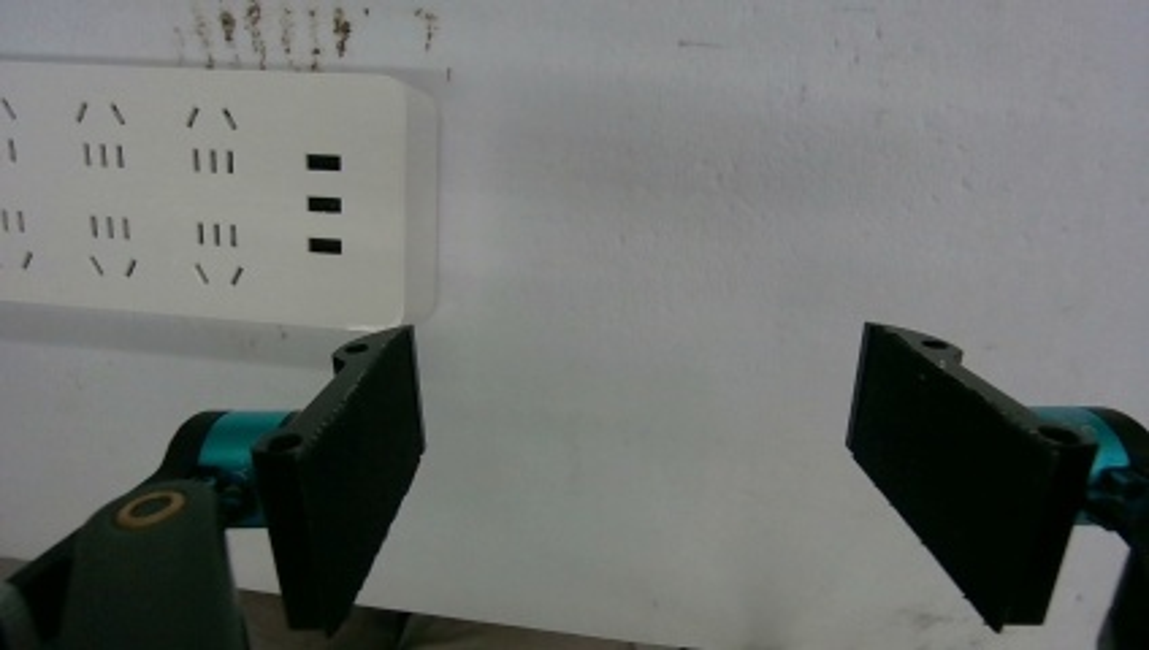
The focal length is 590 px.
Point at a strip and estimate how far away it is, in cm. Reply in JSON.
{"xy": [201, 196], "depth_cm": 20.3}
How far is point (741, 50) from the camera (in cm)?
20.1
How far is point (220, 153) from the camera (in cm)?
19.9
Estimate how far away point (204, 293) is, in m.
0.210
